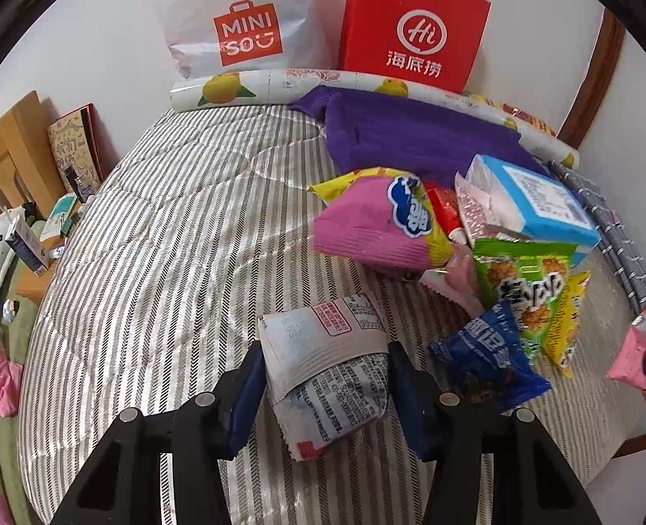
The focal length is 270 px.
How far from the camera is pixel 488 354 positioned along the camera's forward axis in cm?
11.4

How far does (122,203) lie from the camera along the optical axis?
20.0 cm

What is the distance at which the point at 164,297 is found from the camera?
5.82 inches

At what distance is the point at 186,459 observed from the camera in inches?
1.82

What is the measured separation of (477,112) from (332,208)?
0.42m

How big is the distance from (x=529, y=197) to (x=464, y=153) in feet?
0.59

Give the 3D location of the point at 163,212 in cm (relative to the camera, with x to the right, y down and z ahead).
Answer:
(-13.3, -4.4, 19.6)

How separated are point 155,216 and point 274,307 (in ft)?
0.45

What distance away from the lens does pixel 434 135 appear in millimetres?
337

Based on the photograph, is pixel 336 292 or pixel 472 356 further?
pixel 336 292

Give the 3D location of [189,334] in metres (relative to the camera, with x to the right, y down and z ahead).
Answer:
(-0.076, 0.040, 0.136)

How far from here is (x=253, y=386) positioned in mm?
86

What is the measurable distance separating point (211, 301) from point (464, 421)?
14.2 centimetres

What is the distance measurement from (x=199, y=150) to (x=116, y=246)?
0.14m

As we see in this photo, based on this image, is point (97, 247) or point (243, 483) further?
point (97, 247)

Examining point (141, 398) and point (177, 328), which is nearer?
point (141, 398)

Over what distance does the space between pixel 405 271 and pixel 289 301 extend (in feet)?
0.23

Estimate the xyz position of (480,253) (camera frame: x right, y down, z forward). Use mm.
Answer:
(85, -6, 129)

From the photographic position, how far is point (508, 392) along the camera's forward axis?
4.26 inches

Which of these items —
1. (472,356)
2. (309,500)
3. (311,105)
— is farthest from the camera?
(311,105)

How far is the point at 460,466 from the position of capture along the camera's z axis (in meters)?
0.04

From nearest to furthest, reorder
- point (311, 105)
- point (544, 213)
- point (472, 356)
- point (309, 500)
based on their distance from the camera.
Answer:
point (309, 500) → point (472, 356) → point (544, 213) → point (311, 105)

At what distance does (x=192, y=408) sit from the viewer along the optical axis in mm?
65
